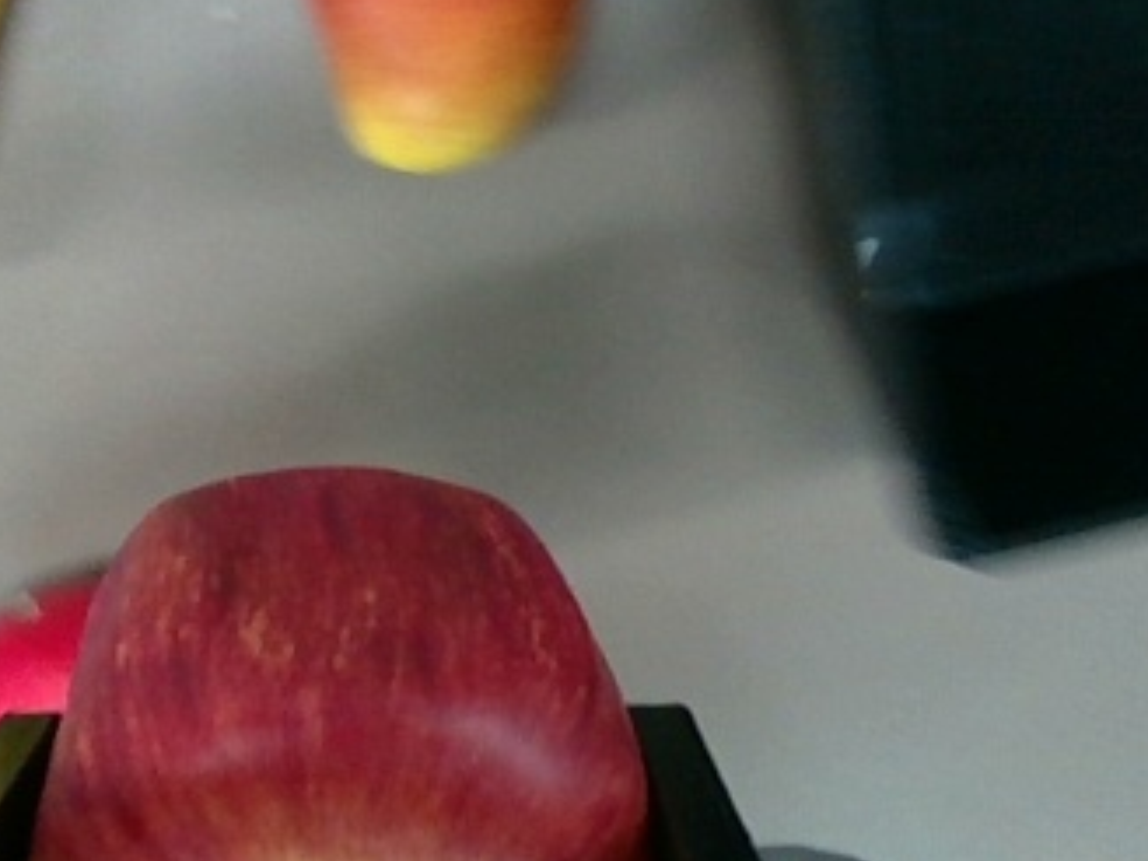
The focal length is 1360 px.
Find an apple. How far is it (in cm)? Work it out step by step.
Location: (341, 831)
Opposite edges: (50, 771), (642, 771)
Apparent span = 642 - 50 = 592 px
Physical span ≈ 5.7 cm
Depth = focal length * physical span / apparent span = 1360 * 5.7 / 592 = 13.1 cm
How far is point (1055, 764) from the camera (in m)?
0.39
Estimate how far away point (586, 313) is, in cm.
34.9
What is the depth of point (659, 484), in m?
0.36
